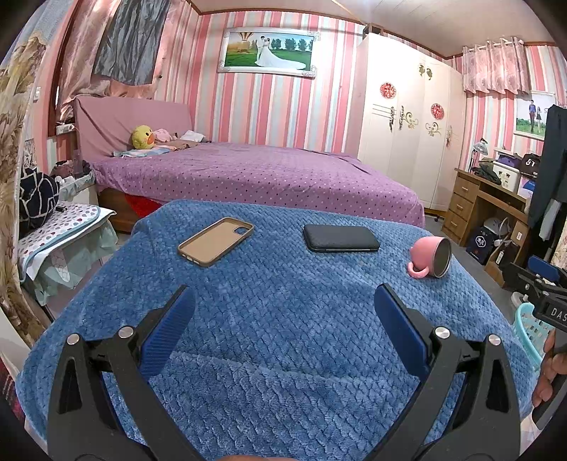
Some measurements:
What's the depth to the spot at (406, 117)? Approximately 202 cm.
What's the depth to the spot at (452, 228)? Approximately 183 cm.
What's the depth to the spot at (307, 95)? Approximately 250 cm.
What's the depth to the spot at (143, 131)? Approximately 146 cm.
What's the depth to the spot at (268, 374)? Approximately 17 cm.
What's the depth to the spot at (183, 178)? Approximately 101 cm.
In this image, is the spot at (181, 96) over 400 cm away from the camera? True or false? False
